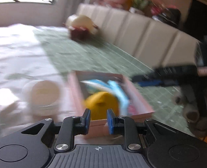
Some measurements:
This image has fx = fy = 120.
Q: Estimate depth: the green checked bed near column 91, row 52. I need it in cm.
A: 73.0 centimetres.
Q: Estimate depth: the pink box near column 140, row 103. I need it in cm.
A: 36.3 centimetres.
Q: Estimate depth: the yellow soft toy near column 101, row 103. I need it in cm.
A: 27.7 centimetres.
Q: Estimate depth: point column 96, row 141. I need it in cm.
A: 25.7 centimetres.
